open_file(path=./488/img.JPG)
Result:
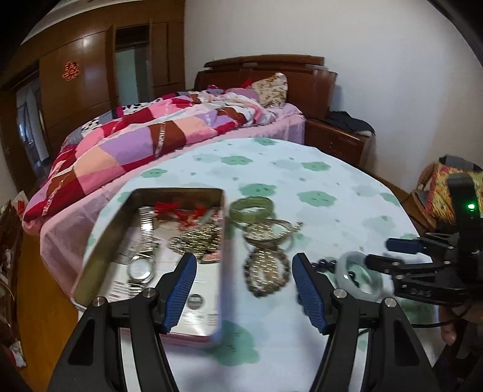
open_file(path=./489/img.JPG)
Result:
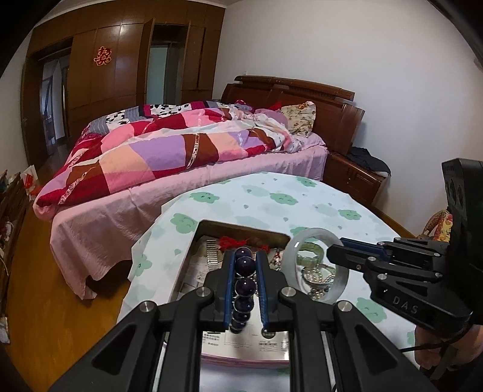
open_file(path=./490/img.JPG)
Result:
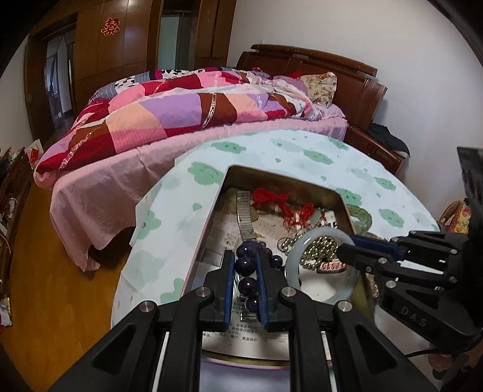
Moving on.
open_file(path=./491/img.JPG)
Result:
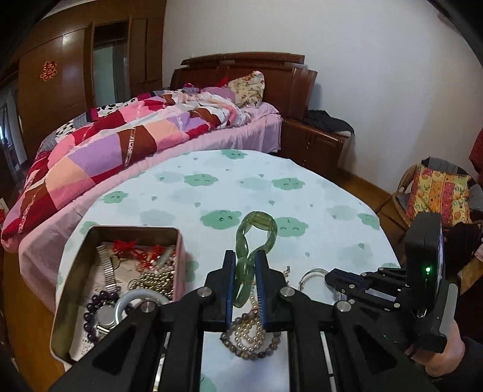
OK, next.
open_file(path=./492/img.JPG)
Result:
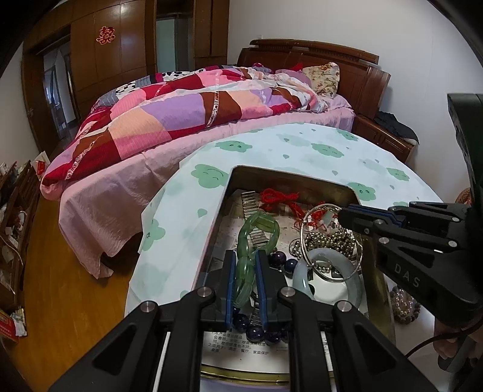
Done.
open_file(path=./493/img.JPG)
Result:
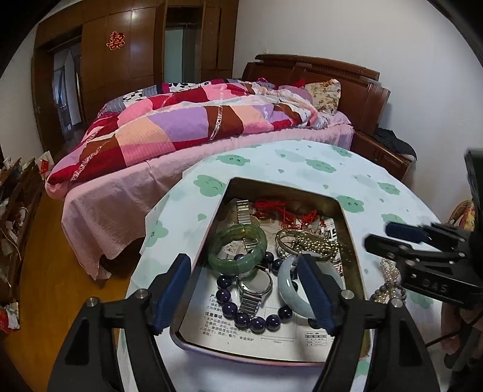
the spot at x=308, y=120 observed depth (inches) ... 42
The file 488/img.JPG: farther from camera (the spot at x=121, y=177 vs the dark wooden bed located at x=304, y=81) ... dark wooden bed located at x=304, y=81
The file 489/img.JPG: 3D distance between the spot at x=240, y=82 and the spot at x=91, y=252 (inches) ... 113
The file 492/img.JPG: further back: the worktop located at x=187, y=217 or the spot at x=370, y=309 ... worktop located at x=187, y=217
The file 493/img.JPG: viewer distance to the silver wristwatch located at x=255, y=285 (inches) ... 6
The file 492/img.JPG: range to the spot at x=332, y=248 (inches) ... 7
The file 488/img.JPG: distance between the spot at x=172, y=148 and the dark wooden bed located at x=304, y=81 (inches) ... 51
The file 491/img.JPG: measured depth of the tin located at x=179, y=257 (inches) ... 8
